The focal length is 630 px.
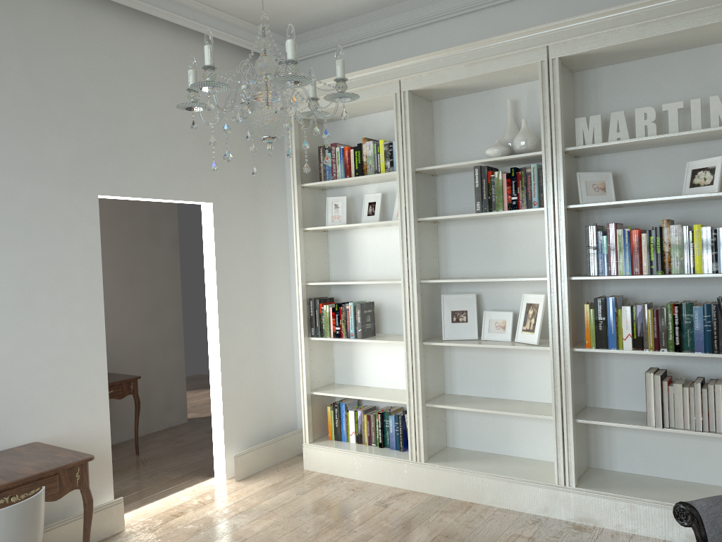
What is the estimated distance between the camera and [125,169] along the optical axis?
12.8ft

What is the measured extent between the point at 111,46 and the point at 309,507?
3113 millimetres

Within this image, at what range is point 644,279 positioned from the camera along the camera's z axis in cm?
365

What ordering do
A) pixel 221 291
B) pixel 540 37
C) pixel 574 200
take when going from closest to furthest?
pixel 540 37 → pixel 574 200 → pixel 221 291

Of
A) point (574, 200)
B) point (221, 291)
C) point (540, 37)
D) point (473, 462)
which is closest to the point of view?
point (540, 37)

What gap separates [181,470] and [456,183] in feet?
9.77

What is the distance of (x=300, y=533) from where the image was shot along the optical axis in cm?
357

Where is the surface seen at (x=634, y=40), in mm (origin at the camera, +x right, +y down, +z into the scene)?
(1440, -1210, 3287)

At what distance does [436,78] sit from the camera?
3.94 meters

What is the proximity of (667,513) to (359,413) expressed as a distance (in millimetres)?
2083

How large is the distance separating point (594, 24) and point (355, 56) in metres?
1.90

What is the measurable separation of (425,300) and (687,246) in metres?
1.62

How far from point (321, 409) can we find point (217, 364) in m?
0.89

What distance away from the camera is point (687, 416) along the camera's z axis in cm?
328

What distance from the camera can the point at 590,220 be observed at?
3810mm

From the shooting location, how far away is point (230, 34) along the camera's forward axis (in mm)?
4514

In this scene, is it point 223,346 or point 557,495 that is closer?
point 557,495

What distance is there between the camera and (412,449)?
4.15 m

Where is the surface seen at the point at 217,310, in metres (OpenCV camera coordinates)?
(-1.03, 0.28, 4.50)

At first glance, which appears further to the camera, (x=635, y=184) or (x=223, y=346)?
(x=223, y=346)

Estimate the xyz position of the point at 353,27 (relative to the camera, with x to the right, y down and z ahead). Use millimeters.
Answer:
(-56, -1826, 4688)

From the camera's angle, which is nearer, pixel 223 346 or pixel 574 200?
pixel 574 200

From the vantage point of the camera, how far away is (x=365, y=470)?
4354mm
